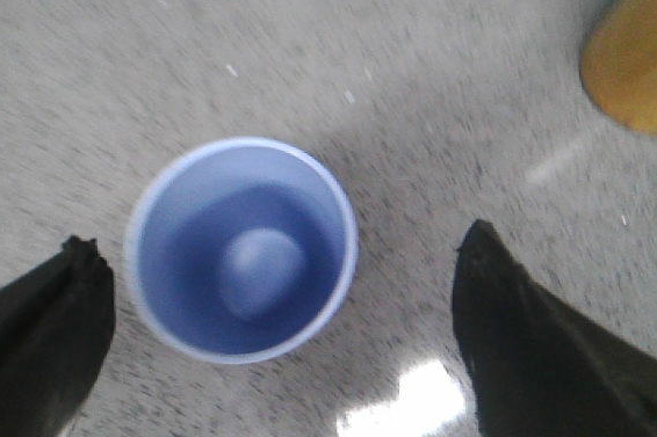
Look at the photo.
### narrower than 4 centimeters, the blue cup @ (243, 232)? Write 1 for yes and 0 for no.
0

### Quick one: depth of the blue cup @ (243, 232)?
Maybe 0.298 meters.

